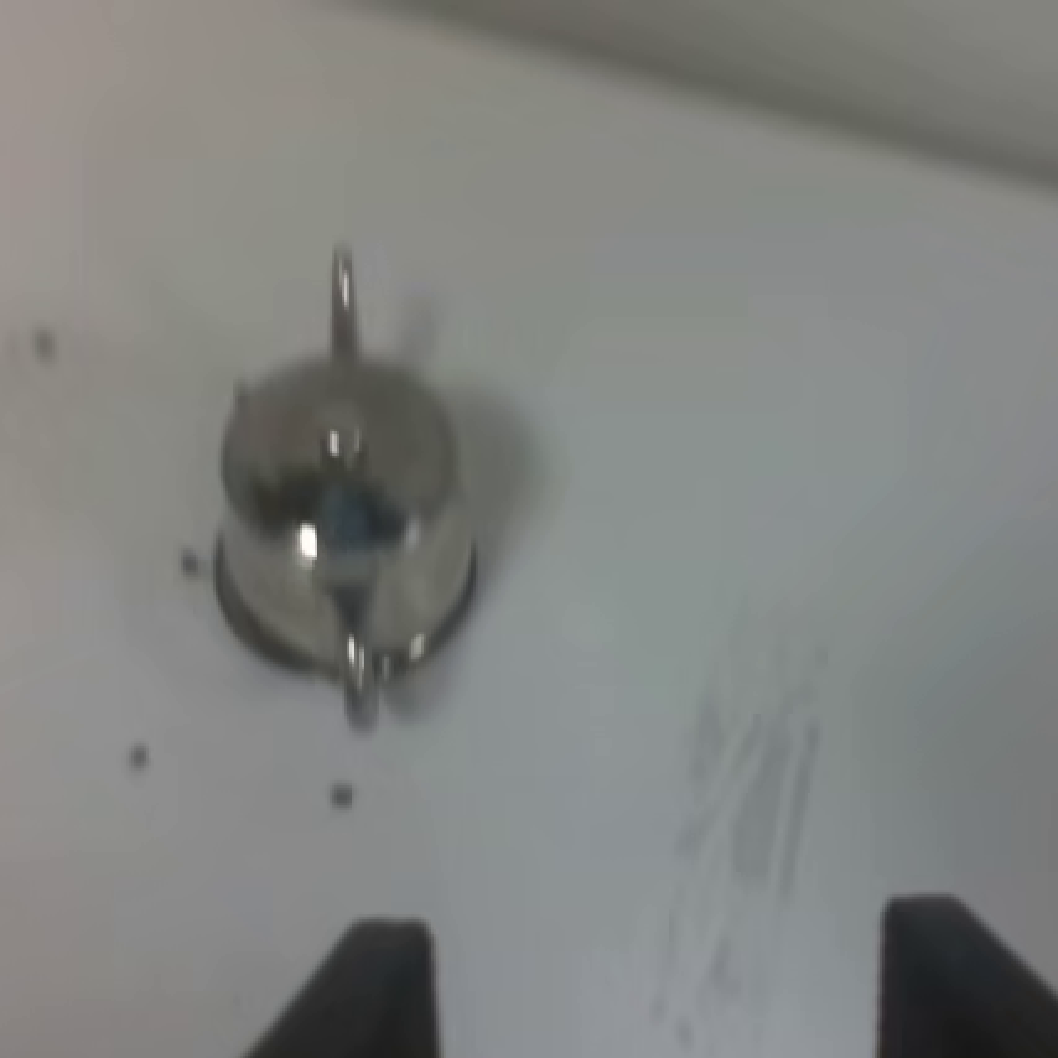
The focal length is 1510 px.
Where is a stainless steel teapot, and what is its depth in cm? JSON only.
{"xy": [345, 563], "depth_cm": 46.4}
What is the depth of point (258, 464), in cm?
46.1
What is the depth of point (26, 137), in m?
0.612
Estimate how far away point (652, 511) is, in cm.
59.0
